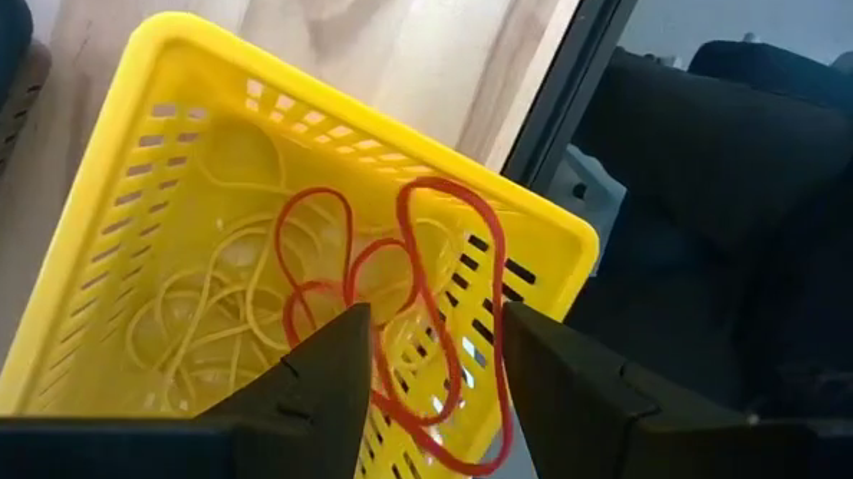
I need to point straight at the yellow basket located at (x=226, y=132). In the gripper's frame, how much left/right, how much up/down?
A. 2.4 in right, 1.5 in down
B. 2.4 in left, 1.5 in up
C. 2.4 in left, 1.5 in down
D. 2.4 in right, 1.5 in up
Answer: B
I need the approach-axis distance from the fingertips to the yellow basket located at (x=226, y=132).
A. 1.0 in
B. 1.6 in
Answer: B
